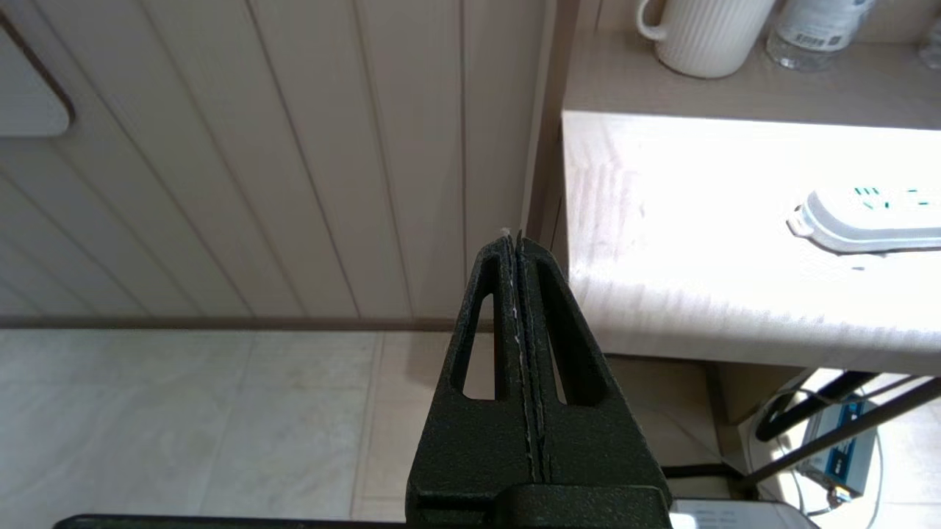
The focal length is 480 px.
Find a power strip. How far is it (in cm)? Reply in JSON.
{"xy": [867, 221], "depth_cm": 31.4}
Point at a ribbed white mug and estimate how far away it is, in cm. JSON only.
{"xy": [706, 37], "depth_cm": 43.8}
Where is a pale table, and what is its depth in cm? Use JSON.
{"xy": [662, 294], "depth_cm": 32.3}
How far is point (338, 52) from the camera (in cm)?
59.9
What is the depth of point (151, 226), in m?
0.878
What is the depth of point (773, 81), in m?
0.468
